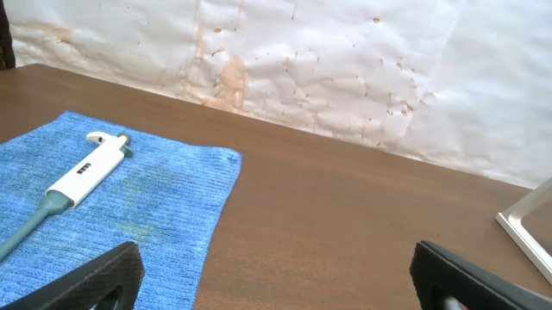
Q: how far r the fingers from the blue woven cloth near (153,206)
Use centimeters. Roughly is fine.
A: I estimate 27 cm.
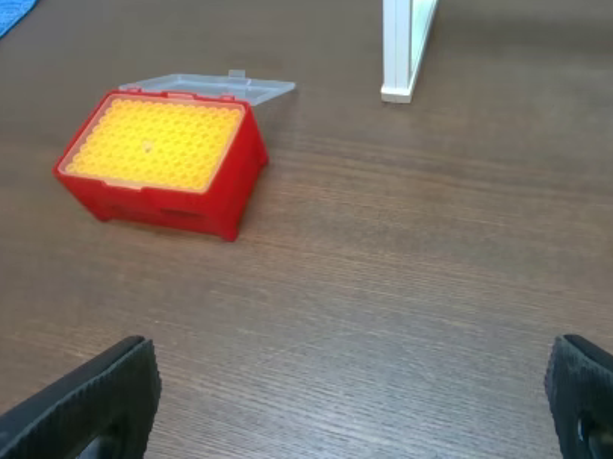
Q: how far r the fingers from the orange tip box near (161,164)
Use centimeters. Roughly is fine.
A: I estimate 28 cm.
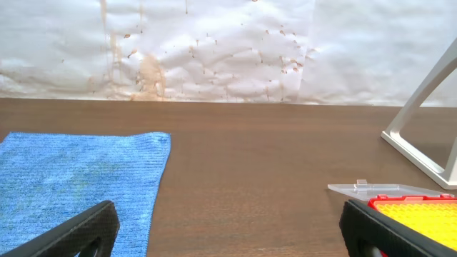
Q: how far r the fingers from the blue woven cloth near (66,171)
Use centimeters. Roughly is fine.
A: I estimate 36 cm.
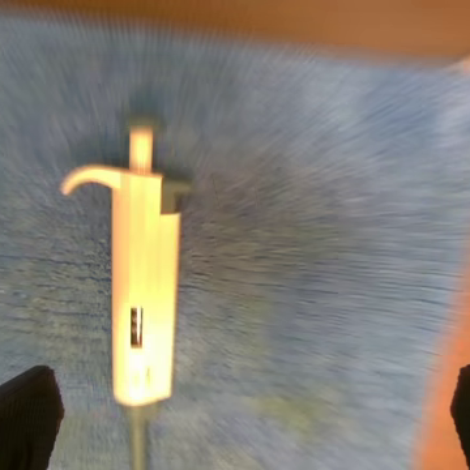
Q: how far r the fingers from the blue woven cloth near (334,150)
Use centimeters. Roughly is fine.
A: I estimate 15 cm.
